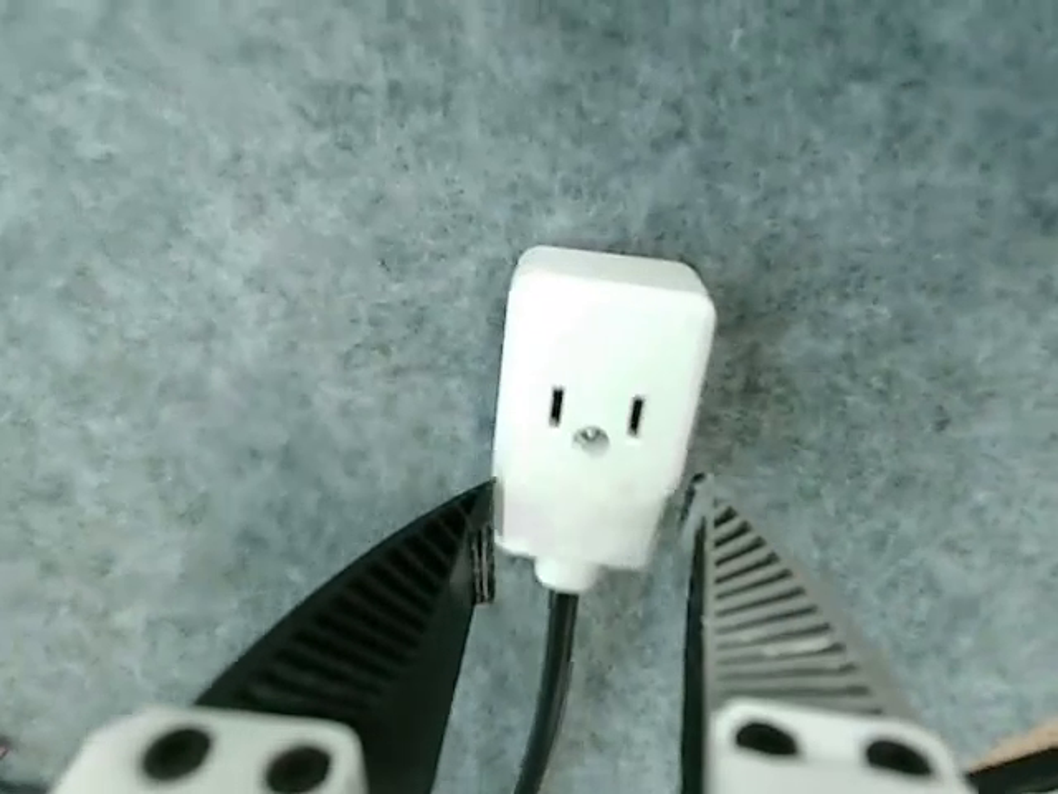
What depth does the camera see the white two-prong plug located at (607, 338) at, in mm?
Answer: Depth: 107 mm.
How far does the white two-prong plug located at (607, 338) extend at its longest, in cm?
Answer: About 5.6 cm, I think.
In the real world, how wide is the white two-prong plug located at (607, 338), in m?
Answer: Something like 0.029 m.
